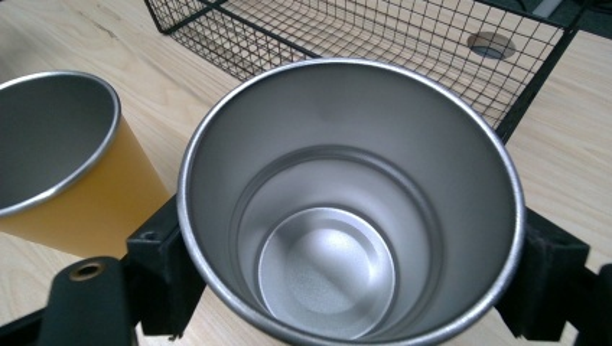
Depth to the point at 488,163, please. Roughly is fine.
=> 7 cm from the camera.
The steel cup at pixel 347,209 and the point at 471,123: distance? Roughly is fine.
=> Straight line: 6 cm.
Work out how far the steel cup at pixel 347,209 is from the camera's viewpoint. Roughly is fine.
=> The depth is 11 cm.
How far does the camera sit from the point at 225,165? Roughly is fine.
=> The point at 225,165 sits about 8 cm away.
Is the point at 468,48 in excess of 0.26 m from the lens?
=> yes
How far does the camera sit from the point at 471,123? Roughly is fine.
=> It's 7 cm away.
